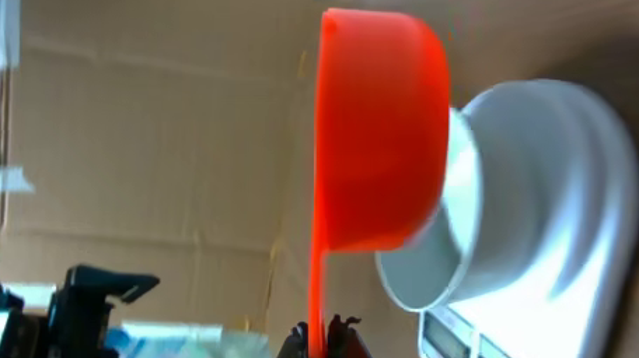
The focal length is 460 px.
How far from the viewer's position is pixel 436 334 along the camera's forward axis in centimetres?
34.9

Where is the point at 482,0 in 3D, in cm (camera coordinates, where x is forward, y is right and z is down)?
(38.6, 13.5, -14.8)

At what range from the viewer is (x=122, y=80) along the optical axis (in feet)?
3.145

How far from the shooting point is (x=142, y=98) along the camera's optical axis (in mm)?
974

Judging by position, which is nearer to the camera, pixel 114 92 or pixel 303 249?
pixel 303 249

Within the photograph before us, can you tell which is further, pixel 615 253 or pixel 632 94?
pixel 632 94

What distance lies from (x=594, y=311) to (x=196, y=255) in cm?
94.6

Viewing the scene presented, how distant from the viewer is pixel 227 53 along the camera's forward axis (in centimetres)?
100.0

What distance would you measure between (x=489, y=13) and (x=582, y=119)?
17.7cm

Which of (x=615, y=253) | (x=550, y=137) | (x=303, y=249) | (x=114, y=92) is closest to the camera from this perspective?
(x=615, y=253)

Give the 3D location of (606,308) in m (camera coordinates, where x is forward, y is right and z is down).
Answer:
(0.220, 0.139, 0.063)

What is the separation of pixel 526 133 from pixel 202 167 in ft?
2.827

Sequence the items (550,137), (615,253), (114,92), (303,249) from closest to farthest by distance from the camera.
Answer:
(615,253) → (550,137) → (303,249) → (114,92)

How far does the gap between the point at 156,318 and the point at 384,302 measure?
76.4cm

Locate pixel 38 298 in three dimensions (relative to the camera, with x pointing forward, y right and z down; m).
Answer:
(0.992, -0.633, 0.270)

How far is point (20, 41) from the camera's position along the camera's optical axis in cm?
90.6

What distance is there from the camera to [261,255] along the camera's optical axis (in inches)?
42.88

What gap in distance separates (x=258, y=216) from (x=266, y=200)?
42 mm

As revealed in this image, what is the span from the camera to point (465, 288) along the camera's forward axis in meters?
0.225

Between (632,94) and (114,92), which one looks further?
(114,92)

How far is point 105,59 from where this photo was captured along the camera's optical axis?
0.945 metres

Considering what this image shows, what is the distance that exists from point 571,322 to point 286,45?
90.5cm

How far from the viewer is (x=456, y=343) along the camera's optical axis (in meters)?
0.322
